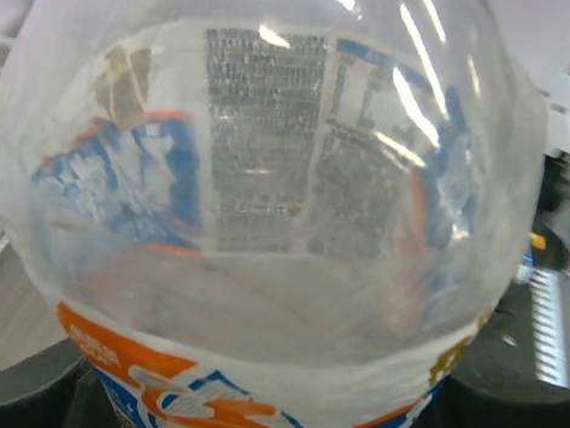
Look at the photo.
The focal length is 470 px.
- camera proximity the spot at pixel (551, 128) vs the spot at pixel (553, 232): The spot at pixel (551, 128).
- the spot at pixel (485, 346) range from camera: 453 mm.
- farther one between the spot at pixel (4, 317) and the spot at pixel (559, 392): The spot at pixel (4, 317).
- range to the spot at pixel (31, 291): 455 mm.
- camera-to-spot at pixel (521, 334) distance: 464 mm.
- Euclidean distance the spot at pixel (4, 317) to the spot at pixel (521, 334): 502 mm.
